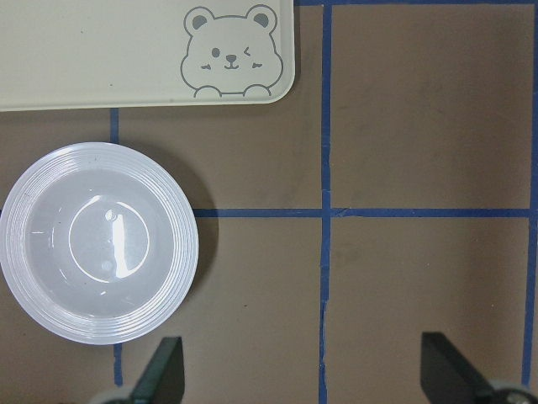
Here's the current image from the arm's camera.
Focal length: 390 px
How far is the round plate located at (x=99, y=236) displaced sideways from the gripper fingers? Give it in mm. 210mm left
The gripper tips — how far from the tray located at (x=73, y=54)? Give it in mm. around 430mm
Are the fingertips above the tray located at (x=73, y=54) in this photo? no
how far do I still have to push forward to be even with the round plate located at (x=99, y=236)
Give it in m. around 0.289m
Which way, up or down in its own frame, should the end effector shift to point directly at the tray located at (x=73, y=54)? up
